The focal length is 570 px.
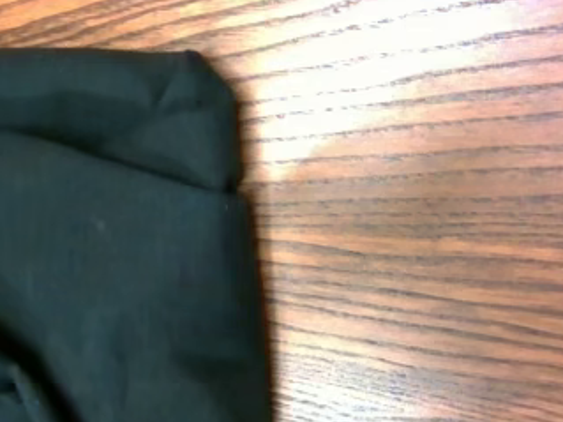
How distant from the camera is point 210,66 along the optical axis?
0.230 meters

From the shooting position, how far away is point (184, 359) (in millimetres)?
231

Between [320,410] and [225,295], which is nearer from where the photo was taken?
[225,295]

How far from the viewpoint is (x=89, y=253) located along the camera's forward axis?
8.87 inches

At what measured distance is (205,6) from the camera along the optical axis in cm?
22.6

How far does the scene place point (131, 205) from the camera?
22.2cm

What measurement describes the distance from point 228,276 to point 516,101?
0.383 ft

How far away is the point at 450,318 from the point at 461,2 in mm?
112

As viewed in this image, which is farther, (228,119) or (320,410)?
(320,410)

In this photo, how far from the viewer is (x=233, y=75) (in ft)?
0.752

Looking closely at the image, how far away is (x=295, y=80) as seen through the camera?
224 millimetres

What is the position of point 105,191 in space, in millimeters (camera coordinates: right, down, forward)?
(-70, -8, 221)

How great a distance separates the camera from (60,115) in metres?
0.231

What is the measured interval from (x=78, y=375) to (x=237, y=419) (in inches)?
2.85

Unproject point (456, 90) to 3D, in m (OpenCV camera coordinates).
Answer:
(0.058, -0.041, 0.214)

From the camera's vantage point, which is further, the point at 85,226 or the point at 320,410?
the point at 320,410

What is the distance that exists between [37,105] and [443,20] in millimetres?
159

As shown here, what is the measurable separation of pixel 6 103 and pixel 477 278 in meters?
0.203

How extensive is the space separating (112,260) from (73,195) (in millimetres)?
31

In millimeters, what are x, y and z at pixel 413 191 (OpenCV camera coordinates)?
(47, -7, 223)

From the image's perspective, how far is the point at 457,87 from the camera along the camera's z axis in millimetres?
214
